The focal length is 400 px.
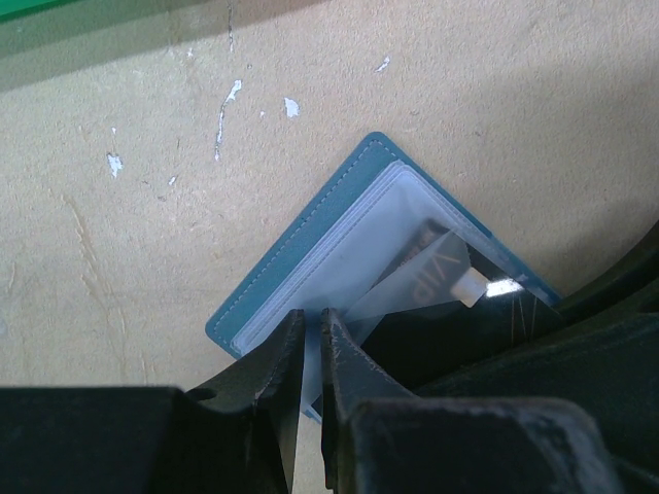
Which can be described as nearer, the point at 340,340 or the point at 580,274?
the point at 340,340

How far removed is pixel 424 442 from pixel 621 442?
103 millimetres

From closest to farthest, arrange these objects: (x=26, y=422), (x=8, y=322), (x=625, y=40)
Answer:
(x=26, y=422)
(x=625, y=40)
(x=8, y=322)

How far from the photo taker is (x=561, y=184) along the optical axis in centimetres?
15.0

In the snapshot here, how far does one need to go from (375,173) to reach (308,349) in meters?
0.073

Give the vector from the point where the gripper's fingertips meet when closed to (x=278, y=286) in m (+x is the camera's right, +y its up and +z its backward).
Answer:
(-0.014, 0.011, -0.010)

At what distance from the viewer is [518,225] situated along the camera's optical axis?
0.153 metres

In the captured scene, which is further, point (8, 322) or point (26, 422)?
point (8, 322)

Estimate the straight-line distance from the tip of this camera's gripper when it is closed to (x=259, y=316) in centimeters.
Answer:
2.5

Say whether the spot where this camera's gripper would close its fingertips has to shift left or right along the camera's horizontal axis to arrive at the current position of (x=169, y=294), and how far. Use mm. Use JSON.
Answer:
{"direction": "left", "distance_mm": 59}

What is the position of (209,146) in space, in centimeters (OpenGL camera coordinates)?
(-4.7, 3.9, -15.1)

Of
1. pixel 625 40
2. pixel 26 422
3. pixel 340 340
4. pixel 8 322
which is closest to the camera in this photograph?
pixel 26 422

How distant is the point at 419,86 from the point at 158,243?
0.116 meters

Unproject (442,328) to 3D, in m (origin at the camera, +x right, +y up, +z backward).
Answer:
(0.040, -0.029, -0.148)

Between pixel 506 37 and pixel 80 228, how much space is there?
0.578 ft

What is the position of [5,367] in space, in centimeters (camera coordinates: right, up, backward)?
(-13.9, -5.0, -16.8)

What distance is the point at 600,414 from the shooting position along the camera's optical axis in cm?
10.0

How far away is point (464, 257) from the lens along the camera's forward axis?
0.478 feet

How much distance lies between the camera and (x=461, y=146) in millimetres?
149

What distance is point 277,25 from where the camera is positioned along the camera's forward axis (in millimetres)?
143

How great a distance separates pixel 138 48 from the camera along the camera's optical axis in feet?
0.476

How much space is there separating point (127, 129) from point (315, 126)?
71 millimetres

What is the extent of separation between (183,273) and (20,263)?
0.067 meters

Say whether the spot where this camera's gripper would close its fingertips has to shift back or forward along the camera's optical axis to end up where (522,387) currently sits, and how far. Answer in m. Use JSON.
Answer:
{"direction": "back", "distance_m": 0.040}

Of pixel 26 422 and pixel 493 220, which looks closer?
pixel 26 422

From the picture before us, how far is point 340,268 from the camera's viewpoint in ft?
0.508

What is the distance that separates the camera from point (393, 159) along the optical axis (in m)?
0.149
